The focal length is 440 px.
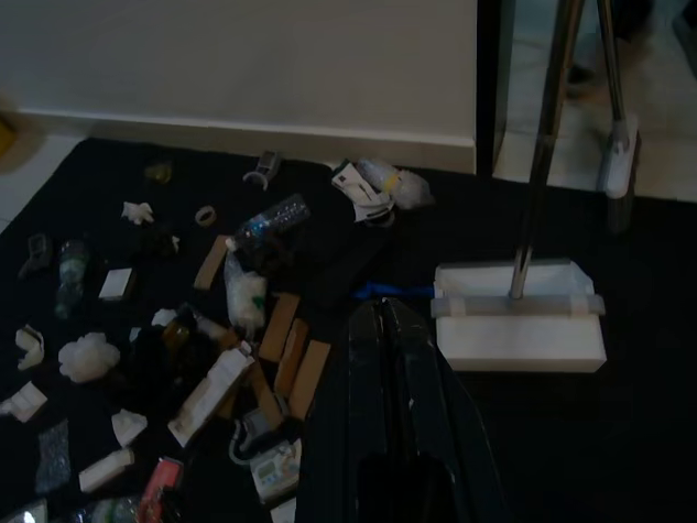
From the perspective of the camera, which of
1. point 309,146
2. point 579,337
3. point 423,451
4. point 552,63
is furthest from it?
point 309,146

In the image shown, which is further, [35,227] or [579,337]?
[35,227]

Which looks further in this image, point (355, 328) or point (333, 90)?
point (333, 90)

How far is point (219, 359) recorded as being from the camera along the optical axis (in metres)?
0.72

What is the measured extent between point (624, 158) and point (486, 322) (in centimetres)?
39.5

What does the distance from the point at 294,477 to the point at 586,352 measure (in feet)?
1.47

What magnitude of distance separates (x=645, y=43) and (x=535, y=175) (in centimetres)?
85.9

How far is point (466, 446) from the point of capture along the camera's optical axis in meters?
0.07

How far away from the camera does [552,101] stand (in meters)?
0.39

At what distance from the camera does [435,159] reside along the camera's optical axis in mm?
894

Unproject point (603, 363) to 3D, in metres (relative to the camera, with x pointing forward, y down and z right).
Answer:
(0.657, 0.153, 0.380)

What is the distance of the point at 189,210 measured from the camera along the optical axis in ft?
3.27

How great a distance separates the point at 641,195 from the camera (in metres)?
0.81

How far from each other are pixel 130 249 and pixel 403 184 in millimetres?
595

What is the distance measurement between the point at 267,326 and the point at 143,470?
0.972ft

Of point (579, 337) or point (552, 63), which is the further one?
point (579, 337)

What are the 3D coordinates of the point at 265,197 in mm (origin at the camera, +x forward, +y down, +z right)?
(971, -137, -179)

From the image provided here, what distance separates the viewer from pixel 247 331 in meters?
0.77

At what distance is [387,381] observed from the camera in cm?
7.8

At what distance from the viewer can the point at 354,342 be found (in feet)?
0.28

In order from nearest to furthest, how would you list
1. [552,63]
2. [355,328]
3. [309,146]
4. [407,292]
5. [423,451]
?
[423,451] → [355,328] → [552,63] → [407,292] → [309,146]

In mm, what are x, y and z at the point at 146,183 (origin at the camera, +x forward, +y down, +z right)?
(1078, -189, -488)

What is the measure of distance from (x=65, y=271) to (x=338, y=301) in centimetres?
60.2
